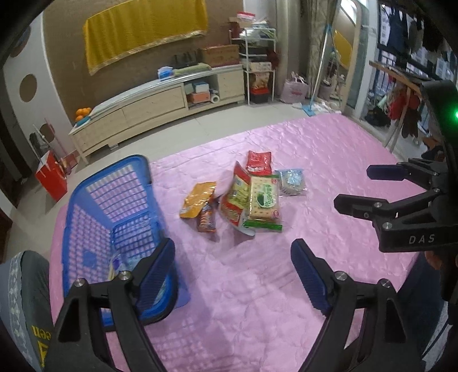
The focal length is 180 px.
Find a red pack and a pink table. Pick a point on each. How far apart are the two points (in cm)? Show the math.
Red pack: at (259, 163), depth: about 41.4 cm
Pink table: at (329, 160), depth: about 42.0 cm
Difference across the image: about 19.8 cm
Depth difference = 42.0 - 41.4 = 0.6 cm
Distance = sqrt(difference across the image^2 + depth difference^2) = sqrt(19.8^2 + 0.6^2) = 19.8 cm
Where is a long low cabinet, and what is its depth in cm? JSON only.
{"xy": [154, 106], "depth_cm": 128.0}
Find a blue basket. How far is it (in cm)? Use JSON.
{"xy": [114, 206], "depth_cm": 31.0}
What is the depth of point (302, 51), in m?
1.318
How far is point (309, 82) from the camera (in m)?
1.540
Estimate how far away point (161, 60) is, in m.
1.258
